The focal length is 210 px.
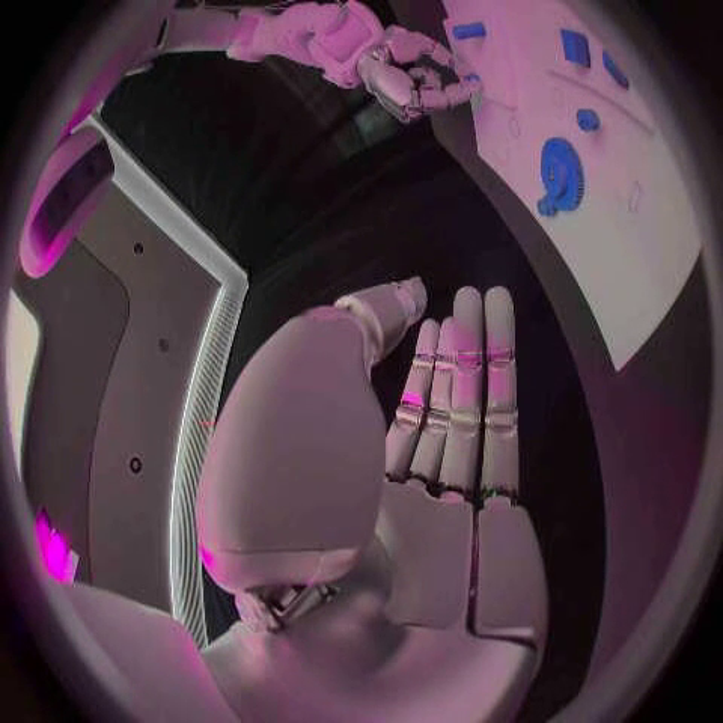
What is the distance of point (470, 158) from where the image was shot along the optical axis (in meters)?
0.349

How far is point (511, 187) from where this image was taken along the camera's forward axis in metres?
0.232

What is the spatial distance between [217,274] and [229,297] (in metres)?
0.201

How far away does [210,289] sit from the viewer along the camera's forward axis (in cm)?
142.5

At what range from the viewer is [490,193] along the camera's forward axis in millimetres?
332

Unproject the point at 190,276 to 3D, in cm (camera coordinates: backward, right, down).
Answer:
(-129.3, -145.7, -57.9)

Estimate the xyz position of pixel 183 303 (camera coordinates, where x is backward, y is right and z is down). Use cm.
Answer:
(-126.0, -148.3, -38.6)

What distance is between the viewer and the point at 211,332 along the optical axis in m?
1.441

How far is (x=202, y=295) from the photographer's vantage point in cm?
138.1

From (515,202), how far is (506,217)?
0.068 m

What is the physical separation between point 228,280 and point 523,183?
2.012 metres

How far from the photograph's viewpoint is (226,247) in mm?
1509

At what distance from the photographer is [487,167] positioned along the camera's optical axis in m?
0.289

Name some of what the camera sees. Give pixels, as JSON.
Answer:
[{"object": "blue gear", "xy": [559, 172]}]
